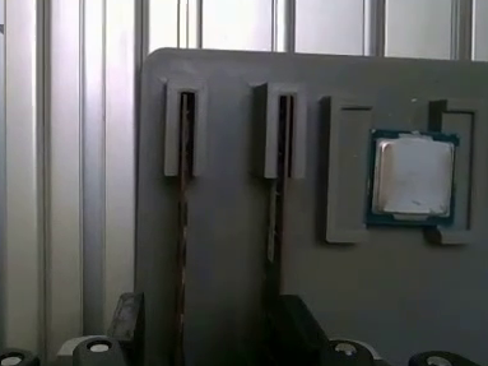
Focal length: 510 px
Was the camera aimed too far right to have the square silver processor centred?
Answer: no
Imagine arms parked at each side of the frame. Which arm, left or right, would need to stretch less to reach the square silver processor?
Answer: right
